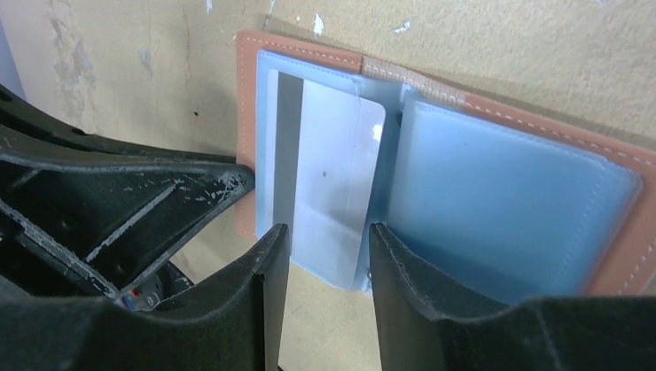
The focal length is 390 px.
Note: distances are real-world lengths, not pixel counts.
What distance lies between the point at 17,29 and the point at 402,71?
1.555ft

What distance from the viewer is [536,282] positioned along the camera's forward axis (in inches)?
4.35

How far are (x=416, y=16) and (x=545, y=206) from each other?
6.9 cm

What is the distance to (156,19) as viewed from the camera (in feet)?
0.726

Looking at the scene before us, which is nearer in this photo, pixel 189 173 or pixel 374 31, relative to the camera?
pixel 374 31

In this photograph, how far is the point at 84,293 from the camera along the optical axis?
0.544ft

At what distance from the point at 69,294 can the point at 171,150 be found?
75 mm

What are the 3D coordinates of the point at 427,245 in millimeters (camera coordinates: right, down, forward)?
(34, 21, 131)

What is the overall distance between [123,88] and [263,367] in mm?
262

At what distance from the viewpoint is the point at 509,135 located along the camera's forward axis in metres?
0.103

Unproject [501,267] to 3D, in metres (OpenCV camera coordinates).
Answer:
(0.053, 0.025, 0.116)

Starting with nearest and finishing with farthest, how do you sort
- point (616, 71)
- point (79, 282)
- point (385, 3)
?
1. point (616, 71)
2. point (385, 3)
3. point (79, 282)

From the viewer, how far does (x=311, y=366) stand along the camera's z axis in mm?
241

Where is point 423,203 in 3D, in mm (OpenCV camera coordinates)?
(31, 6, 127)

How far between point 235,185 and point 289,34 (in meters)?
0.072

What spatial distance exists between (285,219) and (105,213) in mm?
79

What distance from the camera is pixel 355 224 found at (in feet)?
0.493

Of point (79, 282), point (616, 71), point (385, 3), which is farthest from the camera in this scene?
point (79, 282)

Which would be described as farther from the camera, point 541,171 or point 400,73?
point 400,73

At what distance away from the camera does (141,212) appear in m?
0.170

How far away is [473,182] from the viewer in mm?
113

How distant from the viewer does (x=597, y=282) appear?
104 mm
